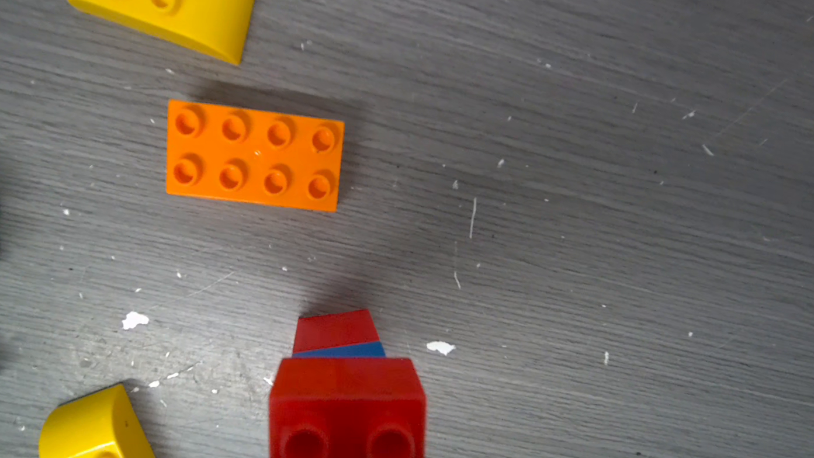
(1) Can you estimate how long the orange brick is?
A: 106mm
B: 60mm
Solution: B
